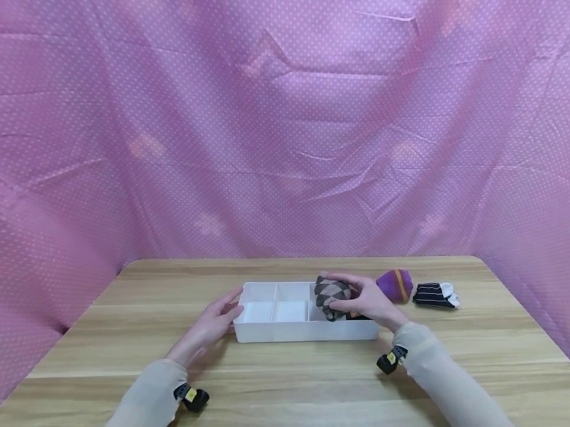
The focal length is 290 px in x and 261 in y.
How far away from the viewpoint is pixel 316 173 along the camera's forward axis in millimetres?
687

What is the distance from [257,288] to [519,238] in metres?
0.700

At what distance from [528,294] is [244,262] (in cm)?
77.2

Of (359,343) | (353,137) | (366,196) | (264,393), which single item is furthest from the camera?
(366,196)

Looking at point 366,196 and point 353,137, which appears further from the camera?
point 366,196

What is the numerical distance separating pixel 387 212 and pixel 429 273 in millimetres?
227

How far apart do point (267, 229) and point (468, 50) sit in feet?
2.122

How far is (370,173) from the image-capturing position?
68.7 cm

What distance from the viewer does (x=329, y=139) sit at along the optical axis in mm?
633

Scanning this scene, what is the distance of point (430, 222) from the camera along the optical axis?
74.8 centimetres

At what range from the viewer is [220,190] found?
2.439 ft

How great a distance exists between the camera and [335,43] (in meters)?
0.537

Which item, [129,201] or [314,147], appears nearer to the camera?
[314,147]

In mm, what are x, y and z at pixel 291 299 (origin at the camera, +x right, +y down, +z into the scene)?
(15, 214, 647)

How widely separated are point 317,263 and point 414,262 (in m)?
0.285

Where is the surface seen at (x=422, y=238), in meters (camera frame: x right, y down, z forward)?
(0.398, 0.082, 0.780)

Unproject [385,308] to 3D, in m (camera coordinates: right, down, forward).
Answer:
(0.177, 0.186, 0.482)

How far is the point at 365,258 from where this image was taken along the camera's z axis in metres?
0.820

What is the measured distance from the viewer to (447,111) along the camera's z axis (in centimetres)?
58.9

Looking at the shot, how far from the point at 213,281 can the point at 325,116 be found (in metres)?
0.529

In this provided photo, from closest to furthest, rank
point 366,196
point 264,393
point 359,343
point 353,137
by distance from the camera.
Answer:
point 264,393, point 359,343, point 353,137, point 366,196

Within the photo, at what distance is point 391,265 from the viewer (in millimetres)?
795

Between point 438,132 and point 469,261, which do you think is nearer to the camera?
point 438,132
